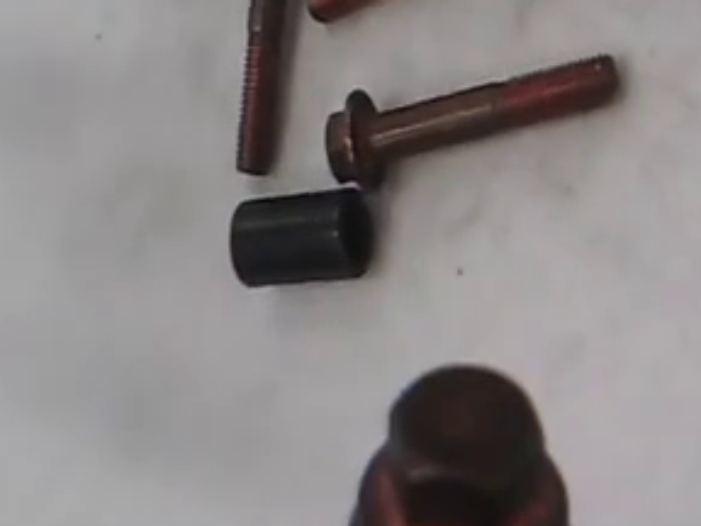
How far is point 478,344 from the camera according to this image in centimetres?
26.1

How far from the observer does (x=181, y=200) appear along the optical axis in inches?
11.89

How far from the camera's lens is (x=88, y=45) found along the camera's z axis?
1.035 ft

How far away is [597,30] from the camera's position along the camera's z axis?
0.25 metres

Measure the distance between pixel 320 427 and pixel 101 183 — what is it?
3.45 inches

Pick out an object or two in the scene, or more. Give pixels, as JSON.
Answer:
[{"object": "bolt", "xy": [458, 490]}]

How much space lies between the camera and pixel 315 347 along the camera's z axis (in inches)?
11.01

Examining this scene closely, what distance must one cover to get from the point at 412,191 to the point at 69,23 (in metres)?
0.11

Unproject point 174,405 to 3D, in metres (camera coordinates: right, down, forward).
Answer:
(-0.042, 0.035, 0.301)

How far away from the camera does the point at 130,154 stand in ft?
1.02

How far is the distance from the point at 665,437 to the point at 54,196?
170 millimetres

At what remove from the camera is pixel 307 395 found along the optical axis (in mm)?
281

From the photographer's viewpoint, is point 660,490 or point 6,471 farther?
point 6,471

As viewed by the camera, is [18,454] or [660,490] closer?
[660,490]

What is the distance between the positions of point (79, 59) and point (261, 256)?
0.08 meters

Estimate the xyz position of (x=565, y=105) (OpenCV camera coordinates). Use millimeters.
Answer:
(45, -33, 246)

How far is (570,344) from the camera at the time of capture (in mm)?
249
